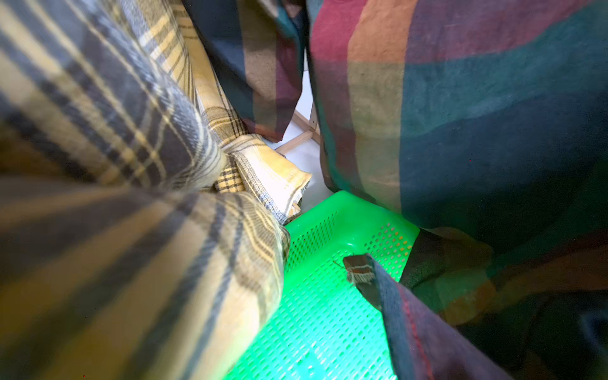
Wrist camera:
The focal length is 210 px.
the point at x=335, y=304 depth beyond the point at x=461, y=27 (mm): 169
the point at x=270, y=182 depth beyond the point at x=456, y=59 (mm): 96
the point at x=289, y=33 depth estimate (mm): 198
camera proximity the point at x=423, y=44 vs the point at x=359, y=74: point at x=423, y=44
3D distance between the point at x=359, y=74 and the point at x=335, y=304 (mm): 274
